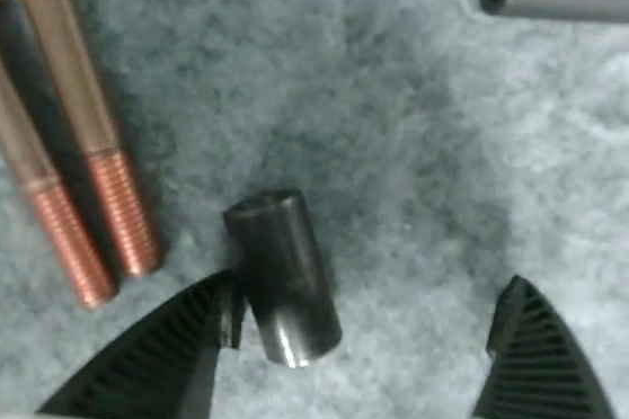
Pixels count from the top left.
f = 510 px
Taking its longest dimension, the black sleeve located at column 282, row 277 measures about 3.8 cm.
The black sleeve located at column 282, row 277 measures 1.9 cm across.
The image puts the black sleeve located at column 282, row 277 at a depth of 10.8 cm.
